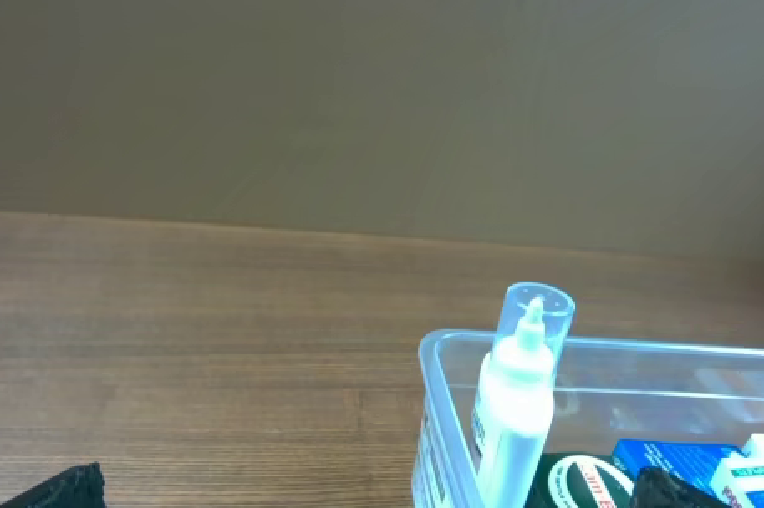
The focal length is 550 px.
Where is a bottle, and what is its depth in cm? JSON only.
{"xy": [515, 383], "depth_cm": 23.4}
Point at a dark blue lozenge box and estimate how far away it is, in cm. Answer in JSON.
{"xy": [687, 460], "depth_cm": 31.7}
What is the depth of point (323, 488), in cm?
30.7
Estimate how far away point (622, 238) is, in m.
0.680
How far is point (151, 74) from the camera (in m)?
0.515
